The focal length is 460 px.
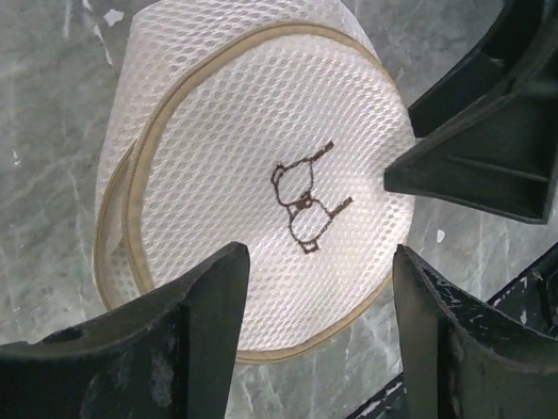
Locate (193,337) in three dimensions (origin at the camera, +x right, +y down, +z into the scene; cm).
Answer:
(-1.7, 2.6, 9.7)

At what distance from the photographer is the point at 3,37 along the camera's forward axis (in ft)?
0.65

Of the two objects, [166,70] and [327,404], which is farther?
[327,404]

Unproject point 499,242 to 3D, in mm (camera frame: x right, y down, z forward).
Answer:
(181, 27, 357)

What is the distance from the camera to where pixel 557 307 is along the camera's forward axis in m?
0.39

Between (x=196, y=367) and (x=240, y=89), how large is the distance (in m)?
0.12

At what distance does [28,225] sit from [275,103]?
0.11 m

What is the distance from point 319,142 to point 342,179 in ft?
0.09

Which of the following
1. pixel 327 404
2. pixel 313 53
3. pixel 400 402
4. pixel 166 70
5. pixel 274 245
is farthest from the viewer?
pixel 400 402

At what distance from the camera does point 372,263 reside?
257mm

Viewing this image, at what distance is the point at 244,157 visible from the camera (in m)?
0.20

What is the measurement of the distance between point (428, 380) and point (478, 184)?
0.14 meters

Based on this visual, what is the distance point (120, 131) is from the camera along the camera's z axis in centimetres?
18.4

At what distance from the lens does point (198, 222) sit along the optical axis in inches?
7.70

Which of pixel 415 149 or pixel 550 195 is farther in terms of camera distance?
pixel 415 149

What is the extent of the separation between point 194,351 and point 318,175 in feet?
0.46

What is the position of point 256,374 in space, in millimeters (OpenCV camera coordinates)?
(-12, 90, 258)

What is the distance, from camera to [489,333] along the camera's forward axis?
7.5 centimetres

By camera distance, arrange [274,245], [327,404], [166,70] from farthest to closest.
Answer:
[327,404]
[274,245]
[166,70]

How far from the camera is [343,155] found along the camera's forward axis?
0.23 metres

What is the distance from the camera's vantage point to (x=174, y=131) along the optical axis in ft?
0.58

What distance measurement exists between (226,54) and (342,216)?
103 mm

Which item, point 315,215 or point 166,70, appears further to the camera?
point 315,215
